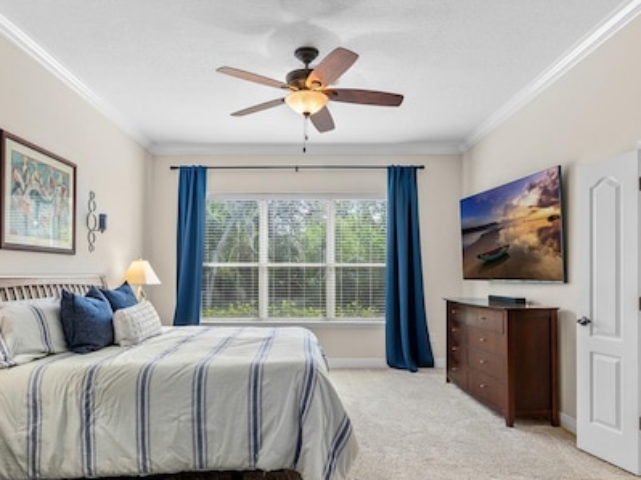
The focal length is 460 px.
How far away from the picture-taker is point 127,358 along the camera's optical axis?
255 centimetres

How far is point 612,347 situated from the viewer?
2.97m

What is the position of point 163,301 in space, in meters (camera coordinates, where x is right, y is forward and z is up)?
(-2.00, 5.65, -0.78)

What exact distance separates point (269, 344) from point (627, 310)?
7.38ft

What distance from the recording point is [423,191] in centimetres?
591

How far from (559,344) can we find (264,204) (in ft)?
12.0

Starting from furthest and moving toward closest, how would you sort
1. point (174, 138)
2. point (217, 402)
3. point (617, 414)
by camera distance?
point (174, 138), point (617, 414), point (217, 402)

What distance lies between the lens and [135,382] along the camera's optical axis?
234 cm

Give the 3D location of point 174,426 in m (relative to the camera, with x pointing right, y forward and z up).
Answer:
(-0.78, 2.33, -0.99)

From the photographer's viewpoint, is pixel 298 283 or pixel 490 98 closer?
pixel 490 98

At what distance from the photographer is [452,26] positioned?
10.3ft

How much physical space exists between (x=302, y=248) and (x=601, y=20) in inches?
148

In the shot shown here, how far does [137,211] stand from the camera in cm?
531

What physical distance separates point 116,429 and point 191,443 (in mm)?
404

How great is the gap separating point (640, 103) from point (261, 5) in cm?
238

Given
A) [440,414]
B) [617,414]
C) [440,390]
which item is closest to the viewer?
[617,414]

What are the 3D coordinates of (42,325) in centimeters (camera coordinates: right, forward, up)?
(-170, 269, -52)

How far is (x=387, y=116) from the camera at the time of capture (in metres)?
4.84

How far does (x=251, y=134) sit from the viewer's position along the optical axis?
17.4ft

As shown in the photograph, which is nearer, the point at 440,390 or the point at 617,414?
the point at 617,414

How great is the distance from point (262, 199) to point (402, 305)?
7.21 feet

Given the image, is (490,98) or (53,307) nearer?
(53,307)

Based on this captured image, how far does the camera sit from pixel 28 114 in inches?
129
